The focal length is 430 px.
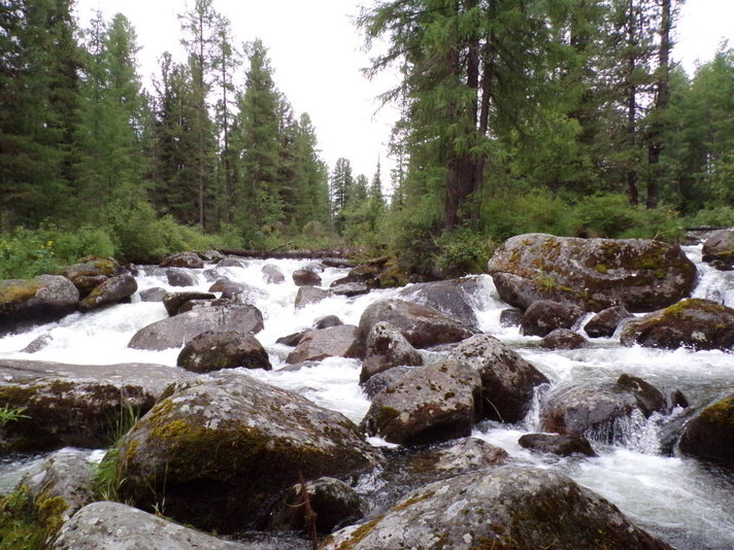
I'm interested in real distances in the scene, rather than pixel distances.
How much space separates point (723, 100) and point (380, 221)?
3497 centimetres

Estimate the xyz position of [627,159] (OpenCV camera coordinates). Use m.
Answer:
(12.64, -5.63, 21.00)

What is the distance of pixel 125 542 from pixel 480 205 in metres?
14.8

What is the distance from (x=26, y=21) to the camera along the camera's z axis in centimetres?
1821

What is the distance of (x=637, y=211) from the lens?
15.8 meters

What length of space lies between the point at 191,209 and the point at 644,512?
3681 centimetres

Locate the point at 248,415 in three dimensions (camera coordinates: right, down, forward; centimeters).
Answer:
(-96, 115, 356)

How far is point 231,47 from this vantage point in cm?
3292

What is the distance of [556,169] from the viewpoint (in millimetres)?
20436

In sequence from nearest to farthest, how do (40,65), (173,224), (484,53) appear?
(484,53), (40,65), (173,224)

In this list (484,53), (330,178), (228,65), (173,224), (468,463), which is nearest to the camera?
(468,463)

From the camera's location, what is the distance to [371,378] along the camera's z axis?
676 cm

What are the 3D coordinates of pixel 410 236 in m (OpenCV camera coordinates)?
(1.60, -1.41, 15.80)

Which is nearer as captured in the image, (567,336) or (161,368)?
(161,368)

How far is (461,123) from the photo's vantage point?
46.6 feet

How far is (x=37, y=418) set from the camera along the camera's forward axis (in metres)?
4.69

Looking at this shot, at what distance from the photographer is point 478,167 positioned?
15.5 m

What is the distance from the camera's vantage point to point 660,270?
1121cm

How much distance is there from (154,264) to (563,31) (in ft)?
72.2

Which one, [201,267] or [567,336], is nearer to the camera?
[567,336]

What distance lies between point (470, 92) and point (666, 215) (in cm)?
884

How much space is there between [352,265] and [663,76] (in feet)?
56.3
